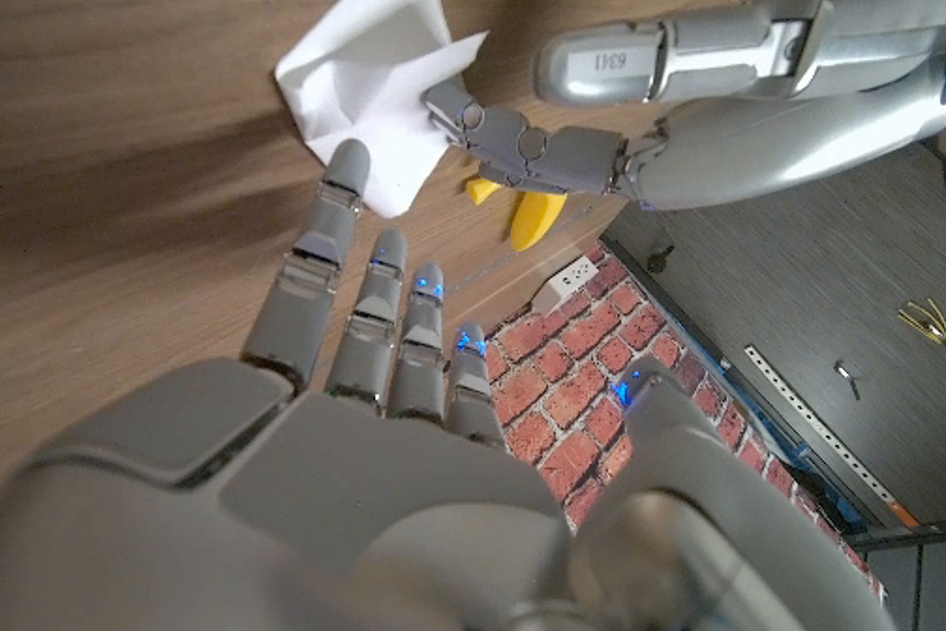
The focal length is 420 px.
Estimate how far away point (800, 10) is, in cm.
12.5
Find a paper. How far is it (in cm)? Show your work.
Pixel: (380, 51)
Opposite edges: (320, 159), (445, 27)
Span in pixels = √((445 - 320)² + (159 - 27)²) = 182 px
True span ≈ 7.5 cm
Depth = focal length · true span / span in pixels = 420 · 7.5 / 182 = 17.3 cm
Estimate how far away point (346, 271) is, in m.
0.272
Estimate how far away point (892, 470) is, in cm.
157.8
